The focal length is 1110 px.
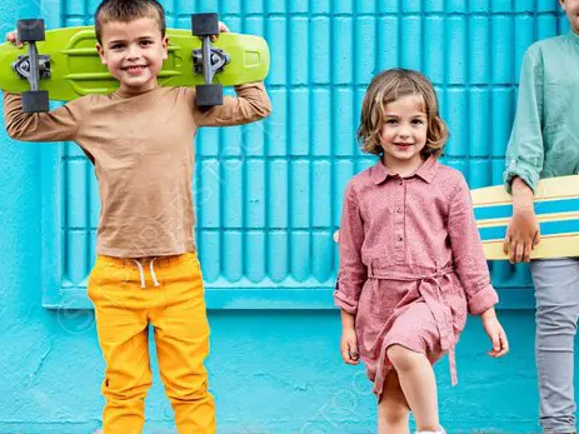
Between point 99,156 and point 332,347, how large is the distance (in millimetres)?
1694

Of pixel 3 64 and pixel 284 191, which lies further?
pixel 284 191

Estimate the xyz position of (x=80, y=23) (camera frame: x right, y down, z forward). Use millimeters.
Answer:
(-955, -885, 5098)

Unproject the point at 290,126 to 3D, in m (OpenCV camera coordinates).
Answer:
(0.01, -0.42, 5.17)

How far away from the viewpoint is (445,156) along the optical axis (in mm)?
5113

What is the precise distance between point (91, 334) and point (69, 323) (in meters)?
0.12

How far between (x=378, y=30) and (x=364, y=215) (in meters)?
1.47

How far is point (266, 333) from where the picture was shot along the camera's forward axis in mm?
5173

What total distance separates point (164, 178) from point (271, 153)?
4.30 feet

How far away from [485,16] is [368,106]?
1.45m

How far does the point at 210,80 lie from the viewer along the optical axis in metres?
3.97

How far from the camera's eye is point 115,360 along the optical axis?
13.0 feet

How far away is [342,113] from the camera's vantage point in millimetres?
5156

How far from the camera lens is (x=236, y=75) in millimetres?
4024

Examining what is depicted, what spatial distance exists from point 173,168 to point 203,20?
527 millimetres

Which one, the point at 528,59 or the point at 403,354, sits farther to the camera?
the point at 528,59

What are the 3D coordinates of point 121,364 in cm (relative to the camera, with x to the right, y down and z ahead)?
(-60, 53, 397)

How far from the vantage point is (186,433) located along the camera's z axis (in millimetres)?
4034

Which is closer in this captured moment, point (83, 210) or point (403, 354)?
point (403, 354)

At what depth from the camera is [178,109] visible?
399 cm

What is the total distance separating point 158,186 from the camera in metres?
3.92
